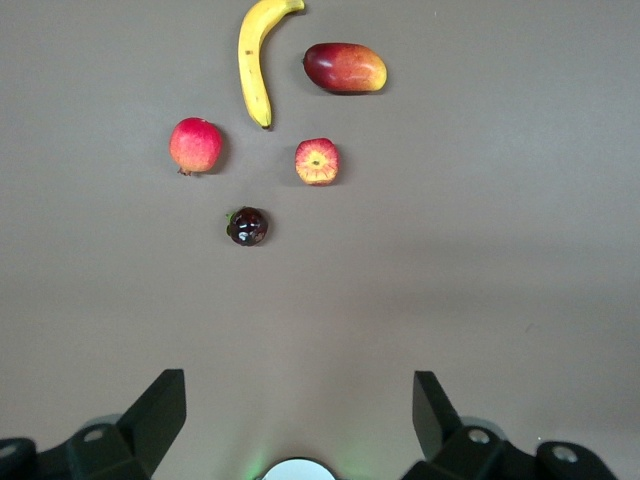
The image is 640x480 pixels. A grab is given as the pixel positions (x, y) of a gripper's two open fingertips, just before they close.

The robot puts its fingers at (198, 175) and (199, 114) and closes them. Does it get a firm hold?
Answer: Yes

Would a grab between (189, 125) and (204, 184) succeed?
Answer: No

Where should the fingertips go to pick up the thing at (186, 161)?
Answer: [[193, 175], [203, 115]]

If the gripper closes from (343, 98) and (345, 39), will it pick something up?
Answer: Yes

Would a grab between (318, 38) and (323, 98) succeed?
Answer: Yes

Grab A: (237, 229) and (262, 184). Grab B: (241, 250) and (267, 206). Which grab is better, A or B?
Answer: B

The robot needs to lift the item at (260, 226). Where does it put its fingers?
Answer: [[235, 205], [262, 246]]

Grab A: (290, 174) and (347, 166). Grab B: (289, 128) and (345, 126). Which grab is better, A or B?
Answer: A

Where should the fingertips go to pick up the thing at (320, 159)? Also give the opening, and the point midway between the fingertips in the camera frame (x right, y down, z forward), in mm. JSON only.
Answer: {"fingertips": [[290, 162], [345, 162]], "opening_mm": 83, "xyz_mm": [-8, -123, 583]}

